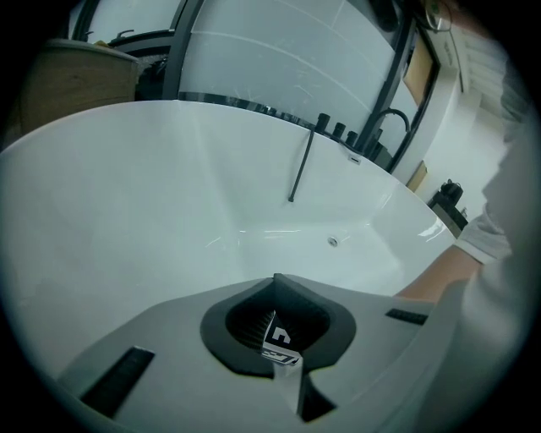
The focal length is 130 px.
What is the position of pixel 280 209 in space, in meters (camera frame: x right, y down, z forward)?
(0.031, -0.029, 0.537)

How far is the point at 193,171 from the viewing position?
1.083 feet

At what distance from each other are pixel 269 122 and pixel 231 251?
1.517ft

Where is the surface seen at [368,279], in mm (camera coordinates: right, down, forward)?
(507, 339, 546)

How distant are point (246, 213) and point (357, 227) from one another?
0.739 meters

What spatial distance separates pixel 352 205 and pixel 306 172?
408 millimetres

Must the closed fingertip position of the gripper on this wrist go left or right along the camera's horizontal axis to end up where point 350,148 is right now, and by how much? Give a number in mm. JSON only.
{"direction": "right", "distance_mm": 317}

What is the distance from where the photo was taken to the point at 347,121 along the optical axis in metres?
0.839

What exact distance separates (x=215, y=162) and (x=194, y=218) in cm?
18.6

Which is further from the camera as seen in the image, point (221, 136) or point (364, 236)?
point (364, 236)

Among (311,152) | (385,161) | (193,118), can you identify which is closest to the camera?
(193,118)

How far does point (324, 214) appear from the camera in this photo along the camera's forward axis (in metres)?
0.634

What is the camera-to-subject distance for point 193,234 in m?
0.340

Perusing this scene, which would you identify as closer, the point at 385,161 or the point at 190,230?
the point at 190,230

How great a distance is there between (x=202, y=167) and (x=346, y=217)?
2.529 ft

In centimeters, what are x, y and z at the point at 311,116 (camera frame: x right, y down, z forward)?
(28.4, -73.6, 77.7)

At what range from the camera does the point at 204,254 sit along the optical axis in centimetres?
35.5

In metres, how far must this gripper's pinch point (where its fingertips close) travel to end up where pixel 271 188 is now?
0.396

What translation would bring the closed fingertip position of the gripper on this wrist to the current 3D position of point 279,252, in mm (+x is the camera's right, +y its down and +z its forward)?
(19, 99, 411)

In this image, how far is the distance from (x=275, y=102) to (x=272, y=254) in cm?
91.8

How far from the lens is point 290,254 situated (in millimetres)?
527

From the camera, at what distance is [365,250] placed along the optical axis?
0.670 metres

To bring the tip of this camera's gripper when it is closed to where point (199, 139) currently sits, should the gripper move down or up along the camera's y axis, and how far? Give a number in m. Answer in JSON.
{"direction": "up", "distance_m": 0.278}

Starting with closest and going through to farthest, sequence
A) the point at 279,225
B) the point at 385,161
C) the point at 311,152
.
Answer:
the point at 311,152, the point at 279,225, the point at 385,161

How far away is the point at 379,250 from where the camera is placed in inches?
27.81

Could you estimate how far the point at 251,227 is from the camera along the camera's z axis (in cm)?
53.8

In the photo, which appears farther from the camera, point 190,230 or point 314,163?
point 314,163
